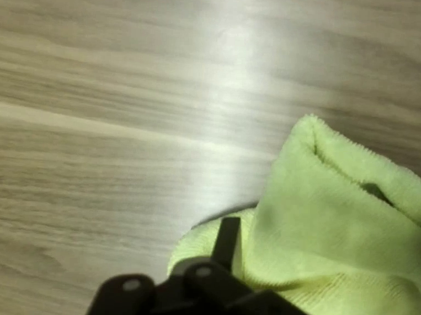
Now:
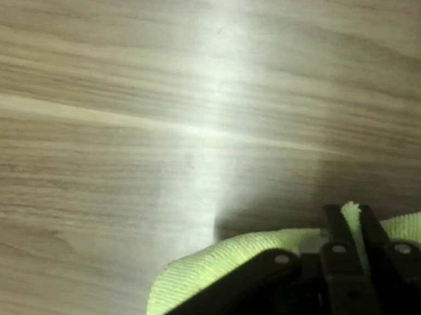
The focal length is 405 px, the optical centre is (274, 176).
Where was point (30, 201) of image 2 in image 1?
[17, 214]
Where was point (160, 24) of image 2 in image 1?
[157, 27]
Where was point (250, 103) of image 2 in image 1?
[252, 114]
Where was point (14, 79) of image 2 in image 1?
[2, 84]
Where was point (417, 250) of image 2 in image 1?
on the gripper
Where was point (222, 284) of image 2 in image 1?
on the gripper
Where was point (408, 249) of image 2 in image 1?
on the gripper
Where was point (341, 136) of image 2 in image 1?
hidden
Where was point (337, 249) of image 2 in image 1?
on the gripper
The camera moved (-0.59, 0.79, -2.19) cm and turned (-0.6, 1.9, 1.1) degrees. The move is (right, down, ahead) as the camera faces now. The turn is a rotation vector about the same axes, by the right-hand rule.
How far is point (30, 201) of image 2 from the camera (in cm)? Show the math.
Same point in image 1: (17, 214)
Lens distortion: small
With the camera's turn undone = (17, 214) rotated by (0.6, -1.9, -1.1) degrees = (-1, 216)
Parallax in x = -1 − 30 = -31 px
Pixels from centre = -1 − 274 = -275 px
Depth = (focal length × move right − pixels from centre × move ahead) ÷ parallax = (405 × (-0.59) − (-275) × (-2.19)) ÷ (-31) = (-238.95 − 602.25) ÷ (-31) = -841.2 ÷ (-31) = 27.1 cm
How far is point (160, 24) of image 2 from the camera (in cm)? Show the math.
Same point in image 1: (157, 27)
Lens distortion: small
With the camera's turn undone = (157, 27) rotated by (0.6, -1.9, -1.1) degrees = (139, 23)
Parallax in x = 139 − 160 = -21 px
Pixels from centre = 139 − 274 = -135 px
Depth = (focal length × move right − pixels from centre × move ahead) ÷ parallax = (405 × (-0.59) − (-135) × (-2.19)) ÷ (-21) = (-238.95 − 295.65) ÷ (-21) = -534.6 ÷ (-21) = 25.5 cm
